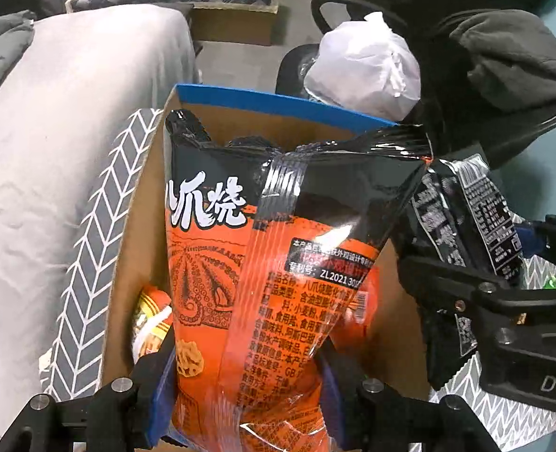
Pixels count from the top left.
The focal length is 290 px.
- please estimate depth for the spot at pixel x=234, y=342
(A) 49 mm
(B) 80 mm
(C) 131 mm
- B
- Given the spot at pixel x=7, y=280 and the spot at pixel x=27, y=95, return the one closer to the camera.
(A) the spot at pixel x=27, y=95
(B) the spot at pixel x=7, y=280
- B
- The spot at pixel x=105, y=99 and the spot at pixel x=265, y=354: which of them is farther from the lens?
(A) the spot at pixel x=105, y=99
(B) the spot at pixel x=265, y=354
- A
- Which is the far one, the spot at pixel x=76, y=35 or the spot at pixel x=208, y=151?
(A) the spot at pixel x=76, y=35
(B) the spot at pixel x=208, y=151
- A
